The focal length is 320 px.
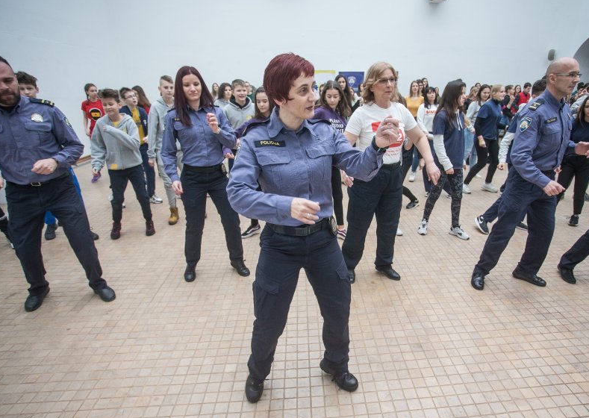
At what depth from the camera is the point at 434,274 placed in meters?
3.31

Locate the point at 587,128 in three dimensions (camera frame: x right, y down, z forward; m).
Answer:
(3.66, -1.00, 4.01)

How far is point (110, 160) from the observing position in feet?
13.1

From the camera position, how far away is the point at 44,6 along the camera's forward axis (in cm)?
703

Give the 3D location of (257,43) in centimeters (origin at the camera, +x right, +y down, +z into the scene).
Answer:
(-123, -547, 1059)

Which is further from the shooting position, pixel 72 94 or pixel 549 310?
pixel 72 94

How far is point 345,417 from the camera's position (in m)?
1.89

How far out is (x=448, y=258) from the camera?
11.9ft

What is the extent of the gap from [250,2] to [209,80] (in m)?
2.71

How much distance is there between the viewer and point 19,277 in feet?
11.4

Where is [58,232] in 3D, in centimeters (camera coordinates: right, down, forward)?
(-333, 33, 452)

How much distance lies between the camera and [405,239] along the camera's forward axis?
410cm

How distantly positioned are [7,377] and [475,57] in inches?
554

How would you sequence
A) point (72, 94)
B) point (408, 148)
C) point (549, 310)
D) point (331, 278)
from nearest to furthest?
point (331, 278) → point (549, 310) → point (408, 148) → point (72, 94)

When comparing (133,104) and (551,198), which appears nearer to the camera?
(551,198)

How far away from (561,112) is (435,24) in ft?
33.8

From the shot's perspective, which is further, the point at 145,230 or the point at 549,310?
the point at 145,230

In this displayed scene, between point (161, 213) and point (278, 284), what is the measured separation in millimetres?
4123

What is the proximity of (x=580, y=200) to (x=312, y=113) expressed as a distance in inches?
185

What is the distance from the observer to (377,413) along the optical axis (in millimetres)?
1903

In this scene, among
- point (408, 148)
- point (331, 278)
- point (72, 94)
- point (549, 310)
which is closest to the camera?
point (331, 278)

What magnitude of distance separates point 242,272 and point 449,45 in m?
11.7

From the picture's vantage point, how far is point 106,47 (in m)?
9.28
